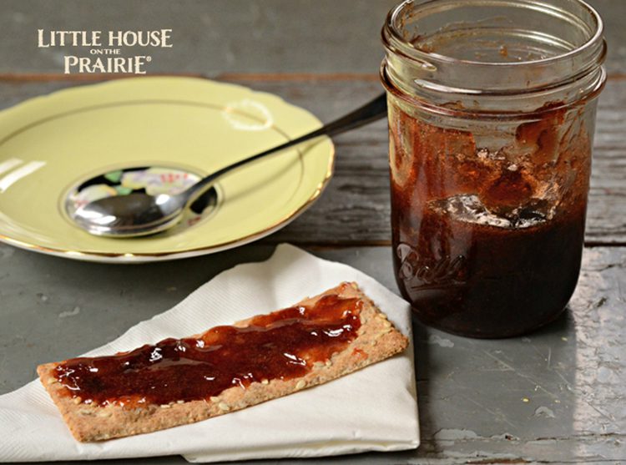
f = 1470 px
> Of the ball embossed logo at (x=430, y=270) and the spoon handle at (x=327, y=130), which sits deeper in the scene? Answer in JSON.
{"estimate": "spoon handle"}
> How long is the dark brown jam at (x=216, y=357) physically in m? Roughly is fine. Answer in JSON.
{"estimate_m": 0.11}
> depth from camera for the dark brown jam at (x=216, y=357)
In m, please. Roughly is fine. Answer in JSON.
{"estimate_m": 0.54}
